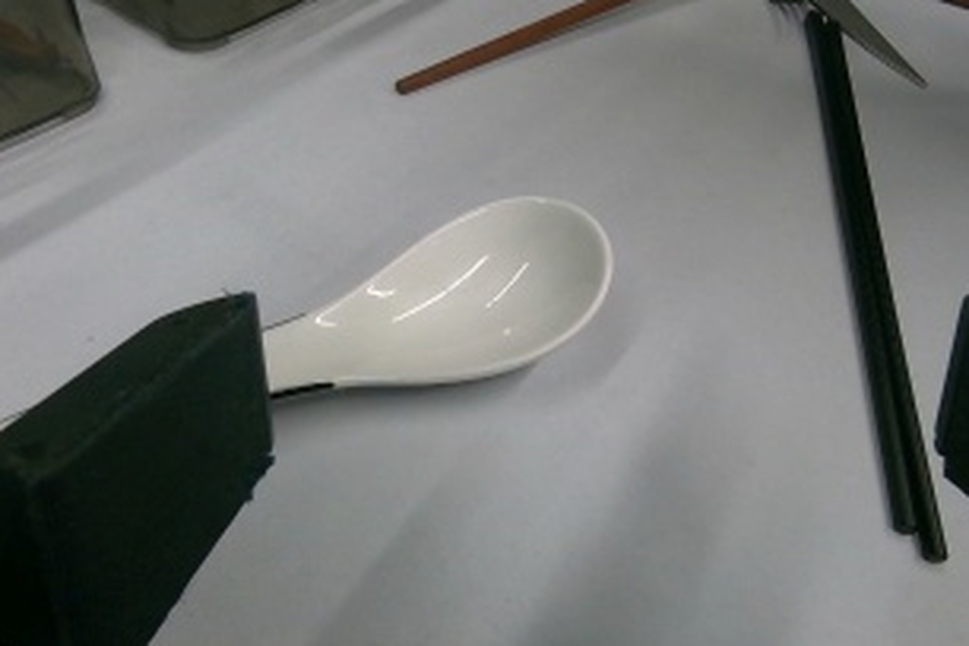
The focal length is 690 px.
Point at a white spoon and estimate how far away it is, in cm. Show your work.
Position in the image: (463, 286)
Opposite edges: (316, 392), (600, 230)
Size in the image = √((600 − 316)² + (392 − 230)²) = 327 px
Actual size ≈ 7.1 cm
Distance = focal length × actual size ÷ size in the image = 690 × 7.1 ÷ 327 = 15.0 cm
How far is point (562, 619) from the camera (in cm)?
12.6
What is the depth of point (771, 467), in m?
0.16
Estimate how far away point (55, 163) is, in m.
0.17
